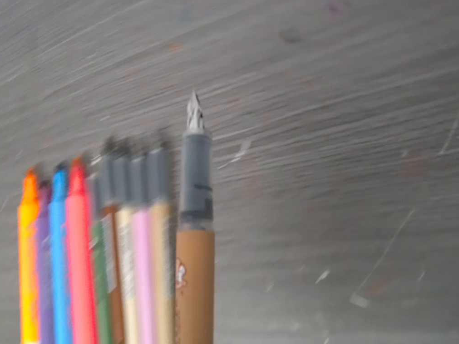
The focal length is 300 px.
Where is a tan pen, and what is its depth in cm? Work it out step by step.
Pixel: (195, 237)
Endpoints: (175, 286), (213, 287)
Apparent span = sqrt((213 - 175)^2 + (287 - 286)^2) = 38 px
Actual span: about 1.1 cm
Distance = focal length * actual span / apparent span = 300 * 1.1 / 38 = 8.7 cm
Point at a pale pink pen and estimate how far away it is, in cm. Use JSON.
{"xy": [141, 223], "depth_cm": 18.1}
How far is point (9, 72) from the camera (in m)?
0.263
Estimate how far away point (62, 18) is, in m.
0.238
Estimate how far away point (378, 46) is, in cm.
14.4
